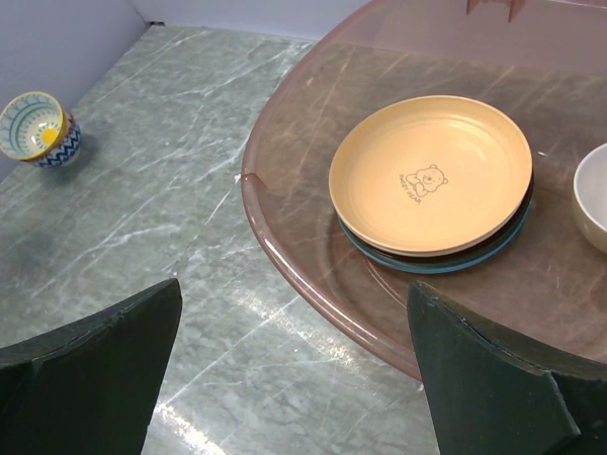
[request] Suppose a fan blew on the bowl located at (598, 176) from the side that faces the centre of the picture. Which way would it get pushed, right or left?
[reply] right
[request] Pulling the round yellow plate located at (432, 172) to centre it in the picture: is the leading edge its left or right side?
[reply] left
